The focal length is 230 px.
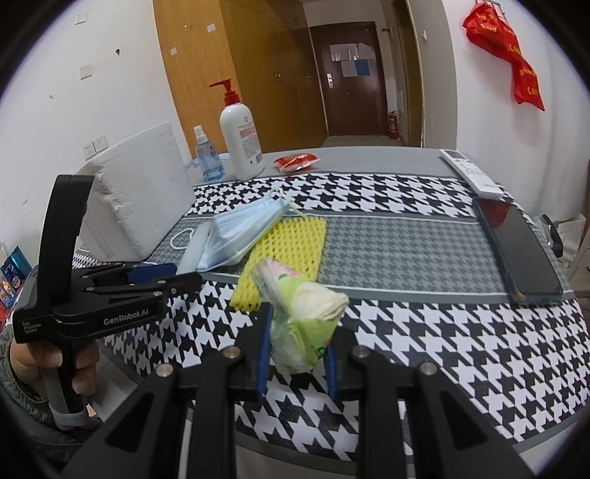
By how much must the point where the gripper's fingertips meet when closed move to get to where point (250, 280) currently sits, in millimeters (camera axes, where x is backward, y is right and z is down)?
(-59, -39, -11)

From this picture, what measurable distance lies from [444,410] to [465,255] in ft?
0.58

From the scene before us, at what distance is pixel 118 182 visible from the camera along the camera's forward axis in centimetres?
20.9

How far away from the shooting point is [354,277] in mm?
184

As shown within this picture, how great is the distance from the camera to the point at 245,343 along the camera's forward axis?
83mm

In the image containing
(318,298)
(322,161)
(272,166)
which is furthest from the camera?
(272,166)

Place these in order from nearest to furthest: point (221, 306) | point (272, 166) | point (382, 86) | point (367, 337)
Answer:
point (367, 337), point (221, 306), point (272, 166), point (382, 86)

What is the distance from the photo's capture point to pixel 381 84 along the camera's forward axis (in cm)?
262.3

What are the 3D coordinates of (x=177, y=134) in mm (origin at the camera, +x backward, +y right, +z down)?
(-1397, -903, -895)

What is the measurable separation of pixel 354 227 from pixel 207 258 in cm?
15.9

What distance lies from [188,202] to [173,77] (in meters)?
1.60

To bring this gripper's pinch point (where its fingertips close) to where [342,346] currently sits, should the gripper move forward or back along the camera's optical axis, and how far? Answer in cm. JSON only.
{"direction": "back", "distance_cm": 4.6}

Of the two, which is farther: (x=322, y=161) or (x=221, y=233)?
(x=322, y=161)

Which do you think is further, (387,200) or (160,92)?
(160,92)

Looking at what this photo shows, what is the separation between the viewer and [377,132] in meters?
3.20

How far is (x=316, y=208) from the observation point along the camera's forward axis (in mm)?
276

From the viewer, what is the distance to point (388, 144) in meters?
2.79

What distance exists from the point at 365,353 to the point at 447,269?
5.63 inches

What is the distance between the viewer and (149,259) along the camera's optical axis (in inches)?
10.59

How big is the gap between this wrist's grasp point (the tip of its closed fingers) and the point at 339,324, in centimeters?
4.2

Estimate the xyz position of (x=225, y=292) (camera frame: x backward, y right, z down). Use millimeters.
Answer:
(-197, -64, 38)

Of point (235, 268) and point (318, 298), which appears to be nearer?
point (318, 298)

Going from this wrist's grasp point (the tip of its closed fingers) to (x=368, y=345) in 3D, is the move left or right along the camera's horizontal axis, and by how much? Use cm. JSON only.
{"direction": "right", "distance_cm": 4.8}

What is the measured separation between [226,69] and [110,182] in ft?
4.56

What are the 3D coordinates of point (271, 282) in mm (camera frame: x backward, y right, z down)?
(-123, -13, 17)

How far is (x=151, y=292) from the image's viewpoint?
143 millimetres

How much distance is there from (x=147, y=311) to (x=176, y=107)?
182.5 centimetres
